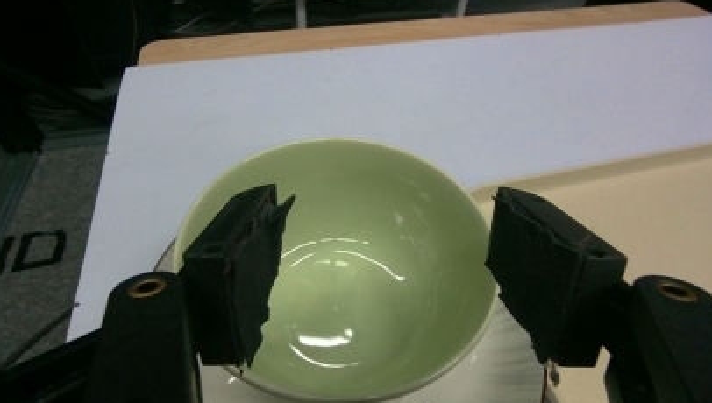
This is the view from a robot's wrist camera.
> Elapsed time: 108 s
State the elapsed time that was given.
The elapsed time is 108 seconds.
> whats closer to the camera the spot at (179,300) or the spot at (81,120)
The spot at (179,300).
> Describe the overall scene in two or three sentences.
A glossy pale green bowl sits between two black gripper fingers, above a white surface with a wooden edge behind it. A cream tray-like object lies to the right, and something white shows beneath the bowl. The floor at the left is dark and grey, with some black markings.
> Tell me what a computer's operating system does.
An operating system manages a computer's hardware and lets other programs run on it.
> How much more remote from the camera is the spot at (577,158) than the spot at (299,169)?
Around 11.3 cm.
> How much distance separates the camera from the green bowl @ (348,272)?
Around 21.5 cm.
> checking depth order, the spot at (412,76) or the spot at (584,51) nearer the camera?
The spot at (412,76).
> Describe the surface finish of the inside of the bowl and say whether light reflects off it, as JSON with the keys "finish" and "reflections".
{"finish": "smooth and glossy", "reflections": true}
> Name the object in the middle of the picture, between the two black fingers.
It is a pale green bowl.
